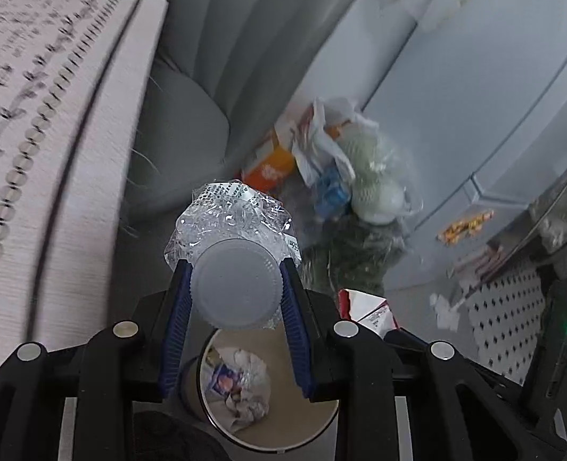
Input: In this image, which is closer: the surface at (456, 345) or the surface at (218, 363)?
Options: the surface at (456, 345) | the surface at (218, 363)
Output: the surface at (218, 363)
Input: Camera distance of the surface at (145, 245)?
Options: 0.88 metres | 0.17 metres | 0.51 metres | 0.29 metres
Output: 0.88 metres
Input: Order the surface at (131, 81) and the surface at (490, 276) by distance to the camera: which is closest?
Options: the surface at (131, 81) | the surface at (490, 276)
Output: the surface at (131, 81)
